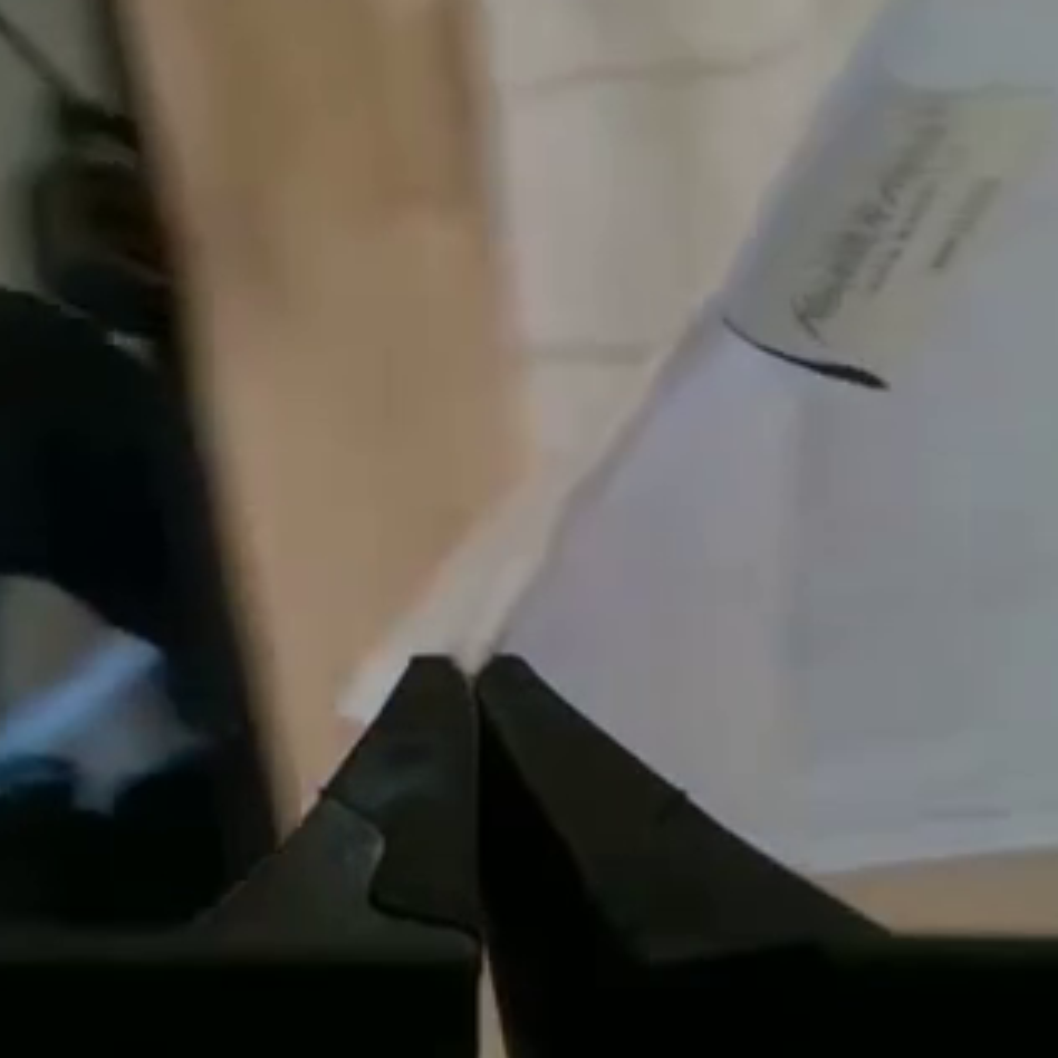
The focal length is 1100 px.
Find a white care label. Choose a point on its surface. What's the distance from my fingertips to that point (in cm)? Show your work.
Where the fingertips would meet: pixel (482, 708), depth ≈ 10.9 cm
White care label: pixel (912, 165), depth ≈ 25.6 cm
Ahead = object depth − fingertip depth = 25.6 − 10.9 = 14.7 cm
Right of the fingertips ≈ 11.6 cm
Down from the fingertips ≈ -10.3 cm
Distance = √(ahead² + right² + down²) = √(14.7² + 11.6² + (-10.3)²) = 21.4 cm
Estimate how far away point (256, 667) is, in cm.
31.6
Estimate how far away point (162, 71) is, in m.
0.390
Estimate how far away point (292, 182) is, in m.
0.349
